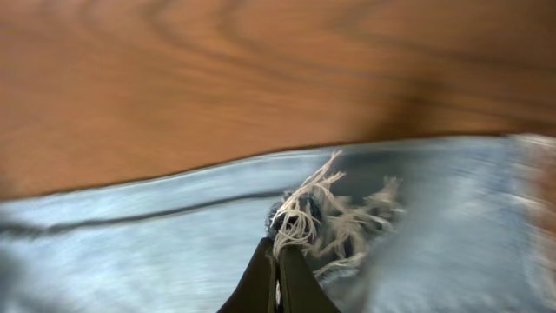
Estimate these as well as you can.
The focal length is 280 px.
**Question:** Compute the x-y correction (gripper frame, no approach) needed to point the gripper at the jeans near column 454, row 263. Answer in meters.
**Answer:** Move the gripper 0.115 meters right and 0.067 meters down.

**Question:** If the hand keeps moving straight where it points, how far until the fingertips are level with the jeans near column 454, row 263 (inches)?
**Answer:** 2.5 inches along the approach axis.

